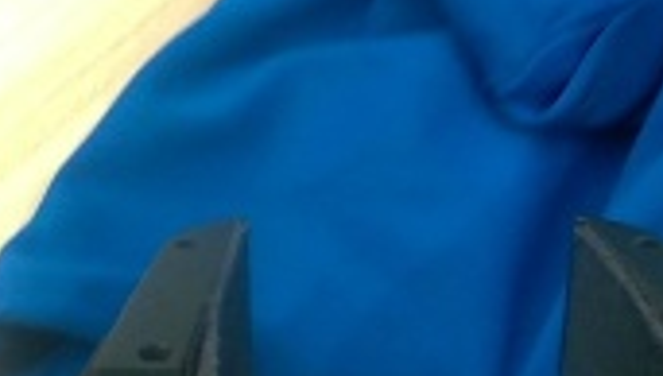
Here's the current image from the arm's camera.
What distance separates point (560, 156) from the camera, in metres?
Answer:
Approx. 0.13 meters.
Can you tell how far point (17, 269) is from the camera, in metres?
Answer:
Approx. 0.10 meters.
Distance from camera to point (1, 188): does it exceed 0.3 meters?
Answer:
No.
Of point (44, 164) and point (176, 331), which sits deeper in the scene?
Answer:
Point (44, 164).
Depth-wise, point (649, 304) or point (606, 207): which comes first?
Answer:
Point (649, 304).
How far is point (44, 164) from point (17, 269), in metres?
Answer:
Approx. 0.04 meters.
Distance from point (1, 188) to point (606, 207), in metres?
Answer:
Approx. 0.09 meters.
